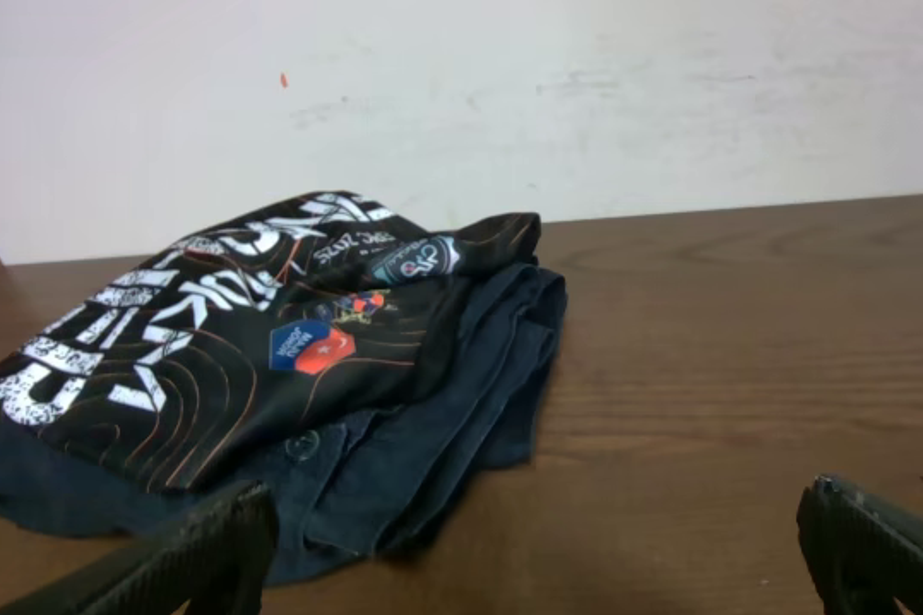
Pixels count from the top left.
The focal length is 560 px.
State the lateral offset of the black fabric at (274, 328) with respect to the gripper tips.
left 5.0 inches
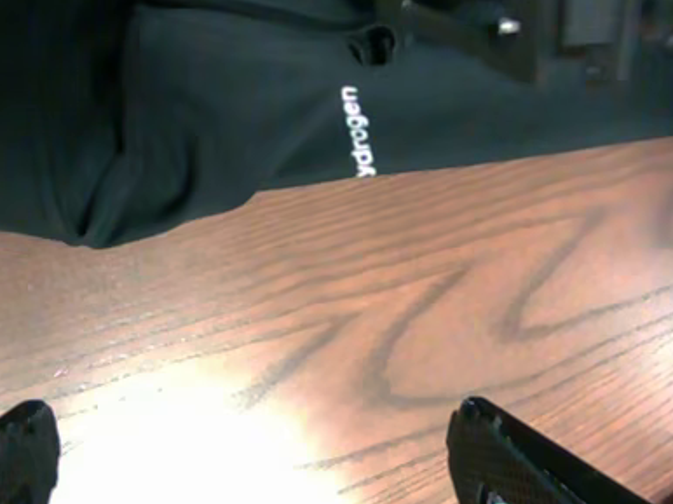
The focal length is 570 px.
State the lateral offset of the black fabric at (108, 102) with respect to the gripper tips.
left 2.7 inches
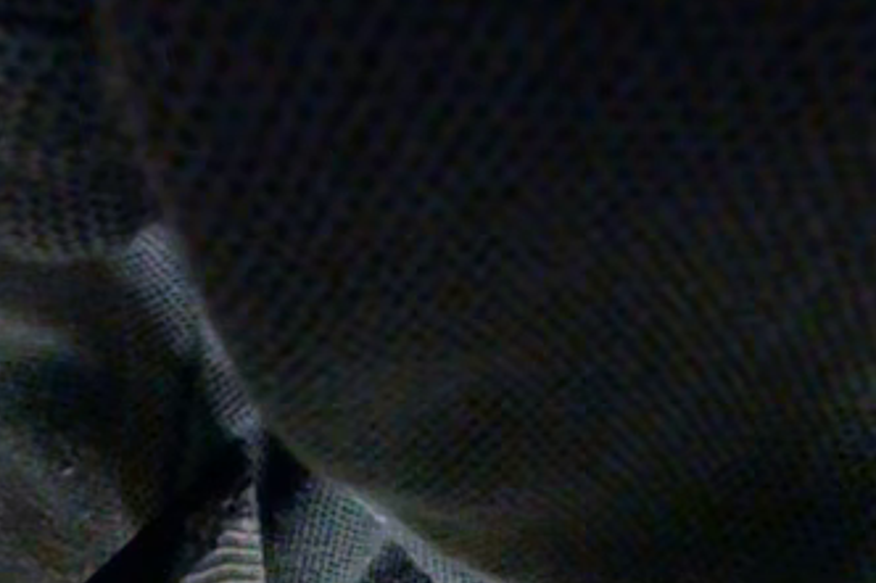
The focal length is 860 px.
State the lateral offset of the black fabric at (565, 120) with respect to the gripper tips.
right 0.4 inches
